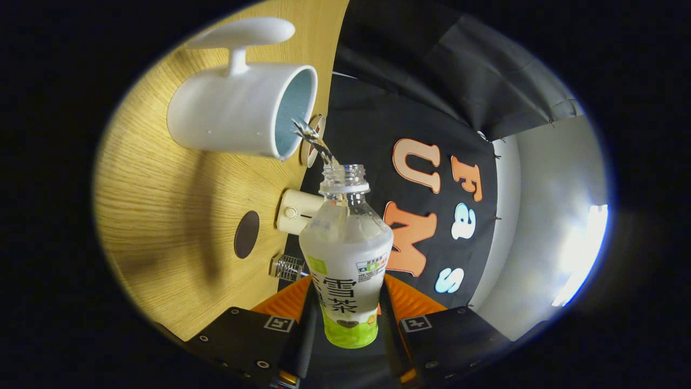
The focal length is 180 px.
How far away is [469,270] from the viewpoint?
33.87 inches

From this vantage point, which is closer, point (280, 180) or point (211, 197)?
point (211, 197)

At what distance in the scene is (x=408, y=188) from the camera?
2.548ft

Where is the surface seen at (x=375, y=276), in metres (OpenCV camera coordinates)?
(0.015, 0.052, 0.097)

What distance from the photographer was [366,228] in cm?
9.4

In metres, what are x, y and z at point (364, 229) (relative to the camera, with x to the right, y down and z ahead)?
(0.008, 0.017, 0.093)

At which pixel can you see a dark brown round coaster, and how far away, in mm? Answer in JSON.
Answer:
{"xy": [246, 234], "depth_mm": 260}

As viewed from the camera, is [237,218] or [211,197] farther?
[237,218]

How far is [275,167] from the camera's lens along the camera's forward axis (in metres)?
0.340

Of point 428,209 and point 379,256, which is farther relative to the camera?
point 428,209

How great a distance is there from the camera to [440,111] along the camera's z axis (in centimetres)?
90.5

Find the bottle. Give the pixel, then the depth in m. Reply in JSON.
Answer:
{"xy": [346, 259], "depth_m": 0.086}

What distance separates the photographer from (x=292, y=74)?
63 mm

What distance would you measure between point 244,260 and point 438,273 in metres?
0.894

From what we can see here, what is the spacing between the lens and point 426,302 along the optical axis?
8.6cm

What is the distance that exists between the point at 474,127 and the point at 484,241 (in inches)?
37.74

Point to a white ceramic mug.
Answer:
(237, 111)

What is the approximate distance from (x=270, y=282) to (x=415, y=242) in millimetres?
624

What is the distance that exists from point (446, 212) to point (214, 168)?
946 millimetres

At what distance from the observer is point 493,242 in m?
1.035

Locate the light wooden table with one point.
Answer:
(162, 227)
